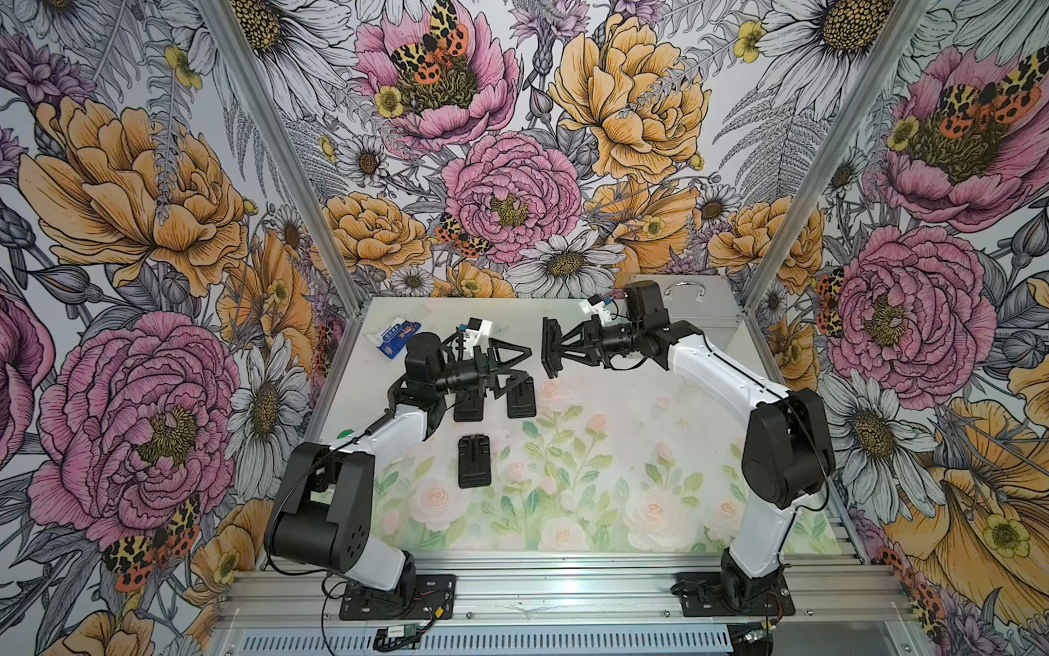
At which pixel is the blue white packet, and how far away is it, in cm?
(394, 342), 112.3 cm
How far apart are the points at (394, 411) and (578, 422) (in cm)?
49.3
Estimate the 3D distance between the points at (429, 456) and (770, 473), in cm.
68.5
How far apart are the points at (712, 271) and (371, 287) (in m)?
1.007
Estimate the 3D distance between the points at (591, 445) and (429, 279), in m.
0.664
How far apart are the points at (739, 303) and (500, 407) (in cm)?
80.9
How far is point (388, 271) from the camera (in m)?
1.194
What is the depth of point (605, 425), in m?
0.990
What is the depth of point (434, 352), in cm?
68.0
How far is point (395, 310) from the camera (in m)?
1.234
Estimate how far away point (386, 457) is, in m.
0.554
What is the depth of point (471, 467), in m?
0.900
